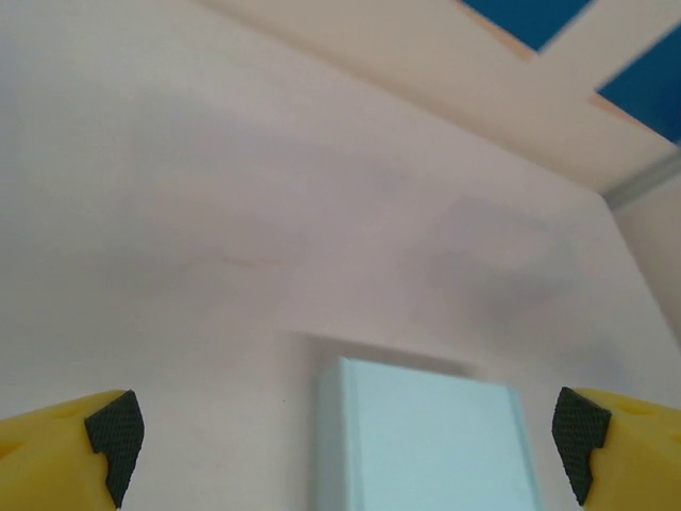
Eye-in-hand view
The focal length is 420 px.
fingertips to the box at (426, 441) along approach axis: 11.2 centimeters
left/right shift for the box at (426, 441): right by 5.0 centimeters
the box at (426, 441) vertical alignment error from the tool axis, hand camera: down by 14.2 centimeters
